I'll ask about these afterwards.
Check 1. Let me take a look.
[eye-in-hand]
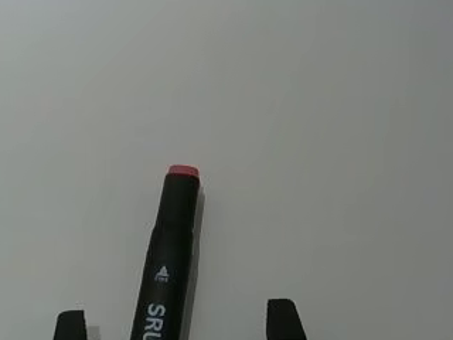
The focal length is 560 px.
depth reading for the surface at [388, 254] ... 21.6 cm
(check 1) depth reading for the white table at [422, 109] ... 25.4 cm
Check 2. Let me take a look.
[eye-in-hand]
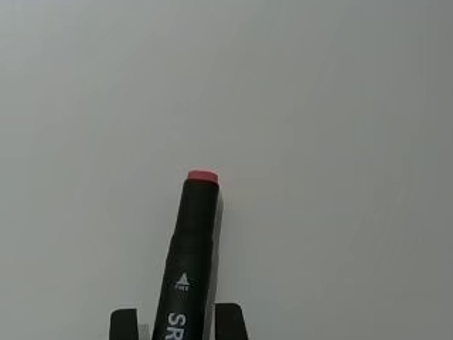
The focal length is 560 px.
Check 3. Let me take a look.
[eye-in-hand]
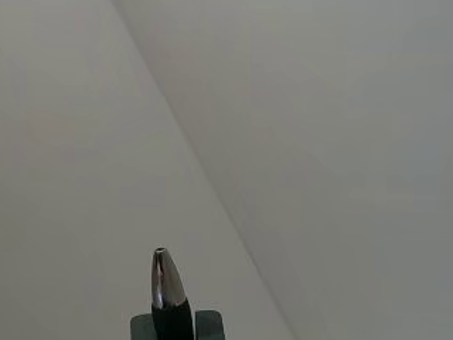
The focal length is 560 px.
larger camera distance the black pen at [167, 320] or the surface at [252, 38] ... the surface at [252, 38]
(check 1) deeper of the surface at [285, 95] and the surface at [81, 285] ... the surface at [285, 95]
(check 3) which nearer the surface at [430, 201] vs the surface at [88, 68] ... the surface at [430, 201]
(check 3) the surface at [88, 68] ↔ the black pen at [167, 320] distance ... 57.5 cm
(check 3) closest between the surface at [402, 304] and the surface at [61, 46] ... the surface at [402, 304]
